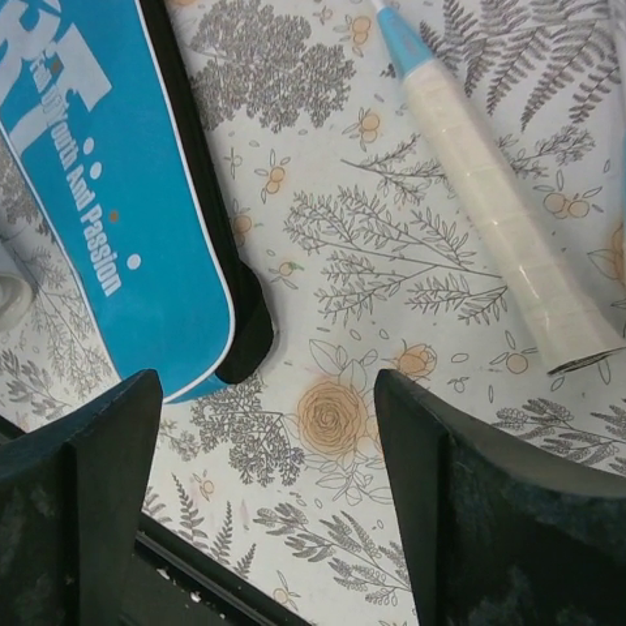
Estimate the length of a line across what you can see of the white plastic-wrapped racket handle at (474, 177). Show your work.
Real size ≈ 15.8 cm
Edges: (409, 73), (590, 363)
Size in the image = √((590 − 409)² + (363 − 73)²) = 342 px
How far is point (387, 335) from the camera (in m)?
0.267
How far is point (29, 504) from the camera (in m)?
0.070
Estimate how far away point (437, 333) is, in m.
0.256
